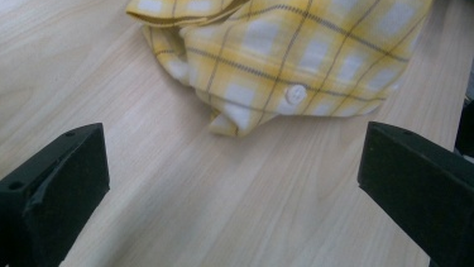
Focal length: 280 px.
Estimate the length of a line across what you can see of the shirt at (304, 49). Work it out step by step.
Real size: about 14.4 cm
Endpoints: (152, 49), (411, 49)
Size in pixels = 411 - 152 = 259 px
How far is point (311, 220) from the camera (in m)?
0.153
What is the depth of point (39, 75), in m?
0.157
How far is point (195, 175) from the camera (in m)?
0.150
